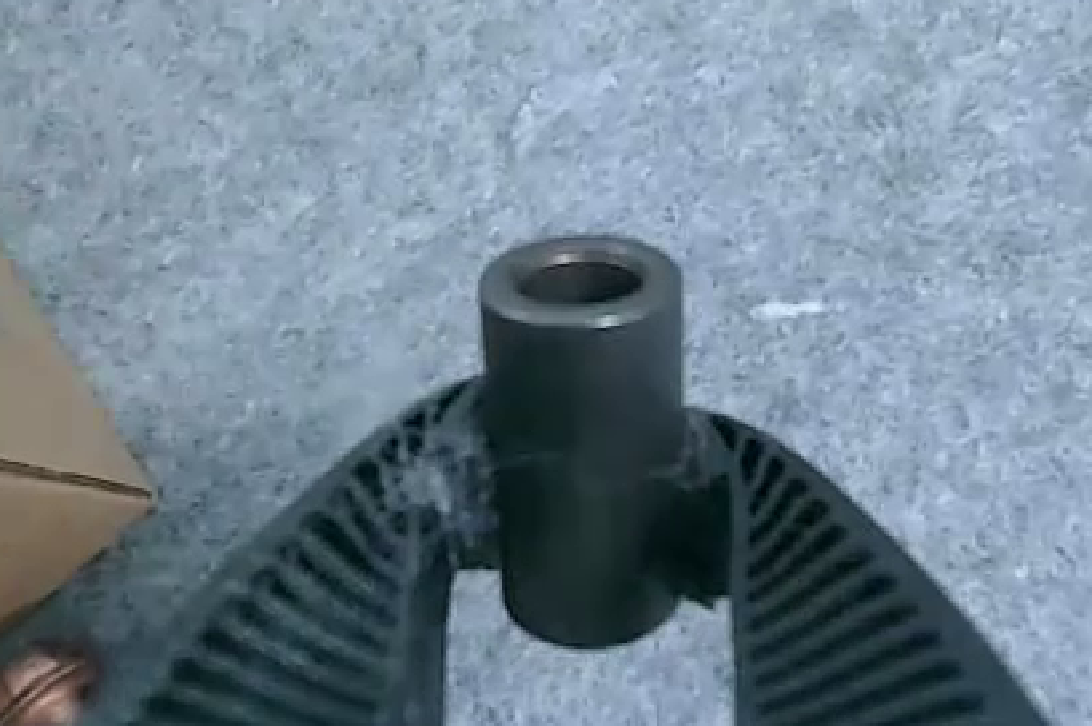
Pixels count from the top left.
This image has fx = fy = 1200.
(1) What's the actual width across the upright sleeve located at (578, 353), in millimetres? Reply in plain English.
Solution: The upright sleeve located at (578, 353) has a width of 18 millimetres.
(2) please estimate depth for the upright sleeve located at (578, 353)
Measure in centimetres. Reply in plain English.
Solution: Measured from the camera, the upright sleeve located at (578, 353) is 10.5 centimetres away.
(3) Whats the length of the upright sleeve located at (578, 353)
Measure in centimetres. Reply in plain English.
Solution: The estimate for the length of the upright sleeve located at (578, 353) is 4.0 centimetres.
